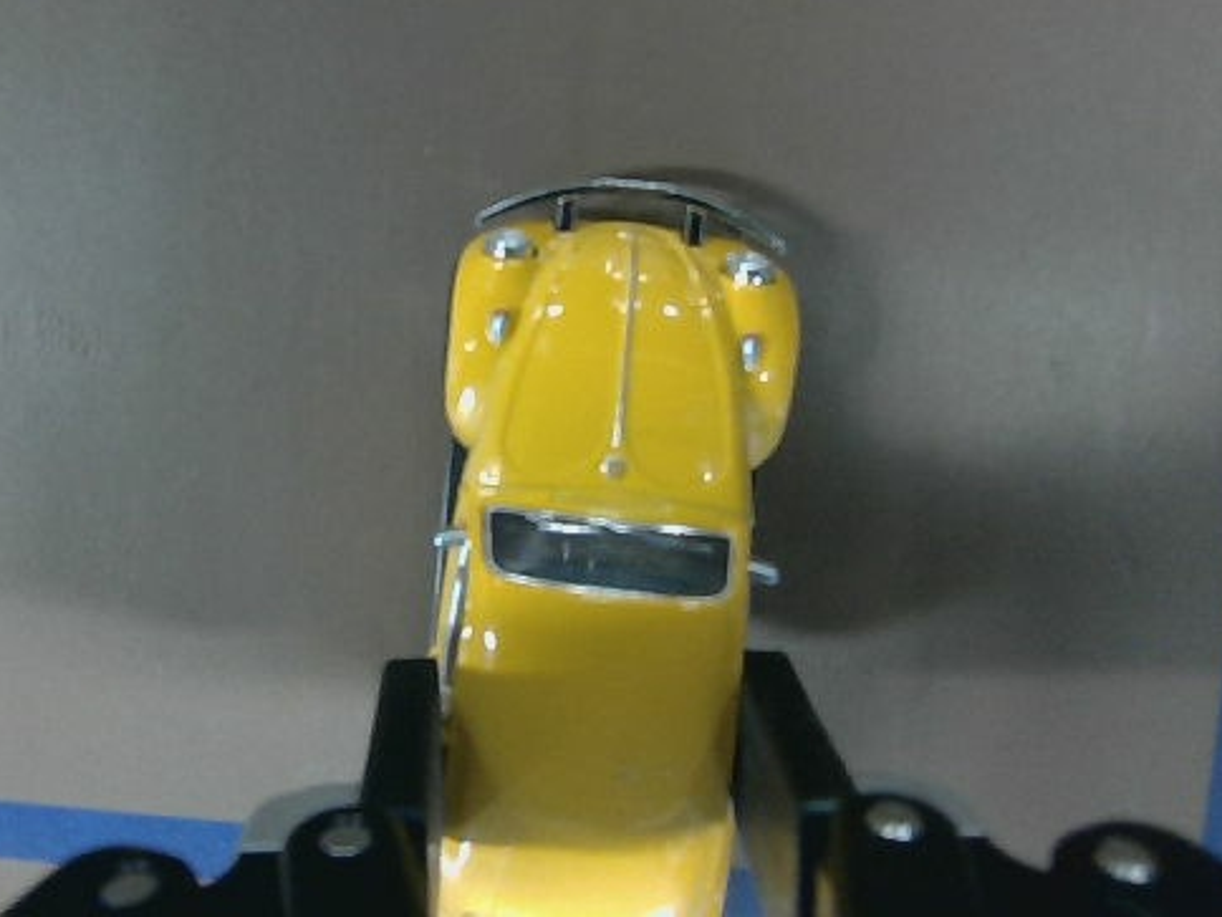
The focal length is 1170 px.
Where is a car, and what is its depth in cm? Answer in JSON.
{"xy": [622, 349], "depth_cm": 14.9}
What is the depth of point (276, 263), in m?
0.181
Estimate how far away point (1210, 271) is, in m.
0.173
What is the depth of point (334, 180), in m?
0.179
